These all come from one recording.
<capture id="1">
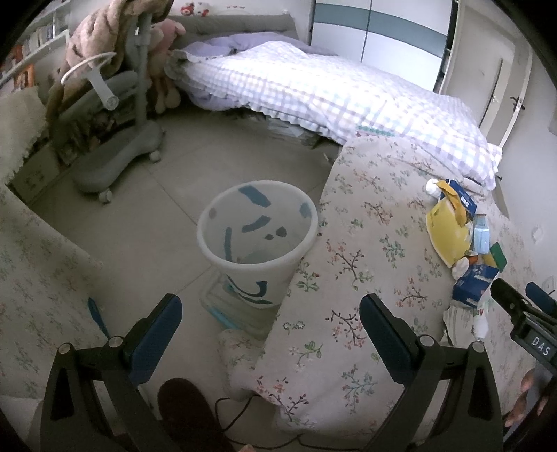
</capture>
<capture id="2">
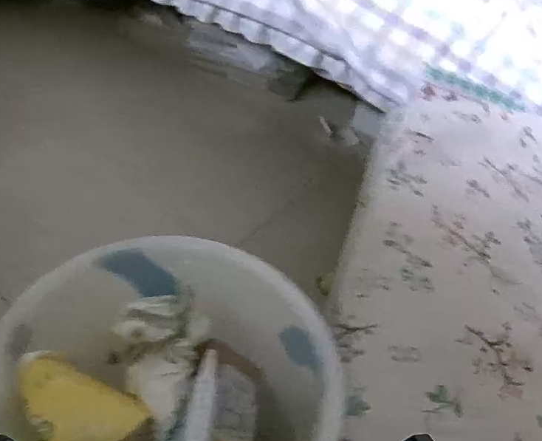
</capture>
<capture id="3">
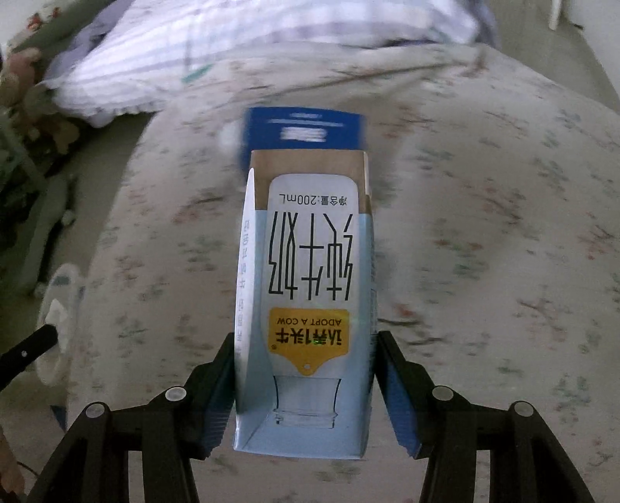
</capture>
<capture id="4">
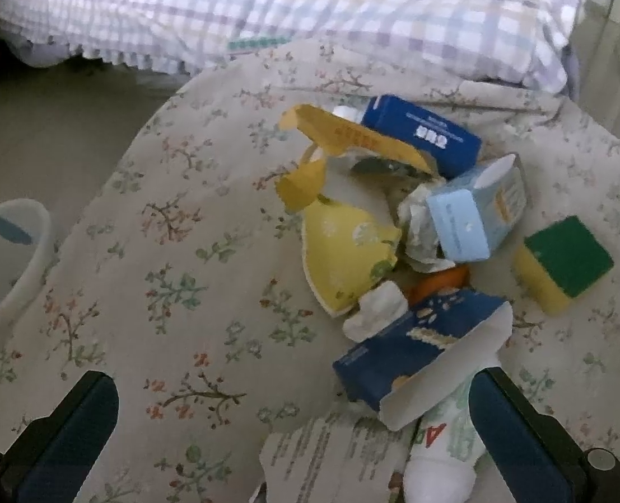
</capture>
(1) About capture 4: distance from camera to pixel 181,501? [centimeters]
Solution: 16.1 centimetres.
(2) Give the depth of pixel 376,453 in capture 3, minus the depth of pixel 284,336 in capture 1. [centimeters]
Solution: -9.1 centimetres.
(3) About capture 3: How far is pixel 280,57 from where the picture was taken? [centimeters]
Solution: 22.5 centimetres.
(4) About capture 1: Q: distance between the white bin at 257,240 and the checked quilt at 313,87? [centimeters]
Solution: 54.3 centimetres.
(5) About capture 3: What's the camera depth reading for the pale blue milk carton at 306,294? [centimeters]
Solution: 9.1 centimetres.
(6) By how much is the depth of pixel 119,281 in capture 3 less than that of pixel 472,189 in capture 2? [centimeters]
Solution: 13.0 centimetres.
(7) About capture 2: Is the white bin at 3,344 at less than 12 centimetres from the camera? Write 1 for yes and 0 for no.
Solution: 0
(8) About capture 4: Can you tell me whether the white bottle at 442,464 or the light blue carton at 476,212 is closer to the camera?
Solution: The white bottle.
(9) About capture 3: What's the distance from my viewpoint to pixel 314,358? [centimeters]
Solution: 8.7 centimetres.
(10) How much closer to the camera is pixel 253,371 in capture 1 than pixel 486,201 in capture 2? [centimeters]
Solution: 14.5 centimetres.
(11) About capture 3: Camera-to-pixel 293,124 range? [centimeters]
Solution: 16.9 centimetres.
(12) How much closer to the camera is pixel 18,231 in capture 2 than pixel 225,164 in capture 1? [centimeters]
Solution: 31.0 centimetres.
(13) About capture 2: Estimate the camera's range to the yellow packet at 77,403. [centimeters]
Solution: 21.2 centimetres.
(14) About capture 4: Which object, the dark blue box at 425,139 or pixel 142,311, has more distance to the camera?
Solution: The dark blue box at 425,139.
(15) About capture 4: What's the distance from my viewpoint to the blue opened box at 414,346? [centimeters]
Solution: 19.3 centimetres.
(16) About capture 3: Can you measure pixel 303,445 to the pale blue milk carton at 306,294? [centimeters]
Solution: 6.0 centimetres.
